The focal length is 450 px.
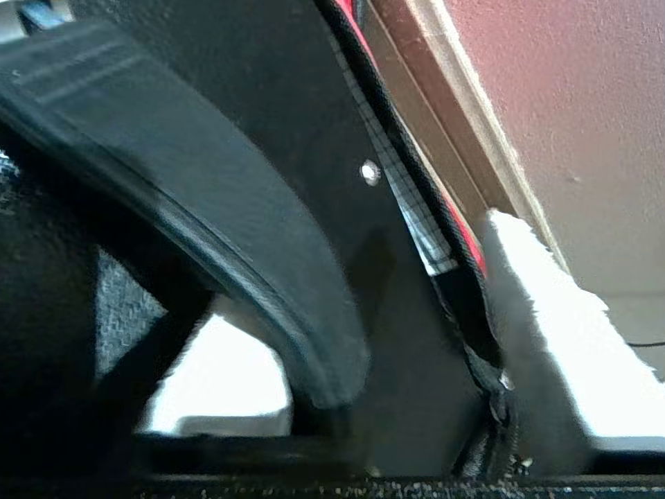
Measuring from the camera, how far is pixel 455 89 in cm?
37.1

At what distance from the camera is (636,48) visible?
282mm

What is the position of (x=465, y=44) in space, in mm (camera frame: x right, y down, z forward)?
(103, -159, 341)

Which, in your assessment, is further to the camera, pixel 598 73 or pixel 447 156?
pixel 447 156

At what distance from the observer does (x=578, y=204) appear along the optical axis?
16.24 inches

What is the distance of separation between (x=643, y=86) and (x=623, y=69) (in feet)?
0.063

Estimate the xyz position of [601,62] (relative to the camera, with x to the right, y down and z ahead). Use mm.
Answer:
(187, -130, 300)

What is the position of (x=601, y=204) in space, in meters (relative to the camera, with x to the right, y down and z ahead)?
(0.248, -0.041, 0.398)

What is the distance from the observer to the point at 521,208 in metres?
0.447

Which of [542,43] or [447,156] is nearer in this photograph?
[542,43]

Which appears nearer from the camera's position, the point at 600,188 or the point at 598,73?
the point at 598,73

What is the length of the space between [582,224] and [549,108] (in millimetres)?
141

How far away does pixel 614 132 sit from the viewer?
0.336 metres

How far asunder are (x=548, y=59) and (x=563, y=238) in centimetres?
20.8

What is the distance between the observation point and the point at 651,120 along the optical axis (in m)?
0.313

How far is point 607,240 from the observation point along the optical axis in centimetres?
42.8

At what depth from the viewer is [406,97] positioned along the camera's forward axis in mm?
386

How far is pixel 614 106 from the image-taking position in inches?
12.56

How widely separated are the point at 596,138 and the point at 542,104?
0.170 ft

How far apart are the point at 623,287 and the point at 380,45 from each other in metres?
0.366

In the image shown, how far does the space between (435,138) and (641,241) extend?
0.723ft
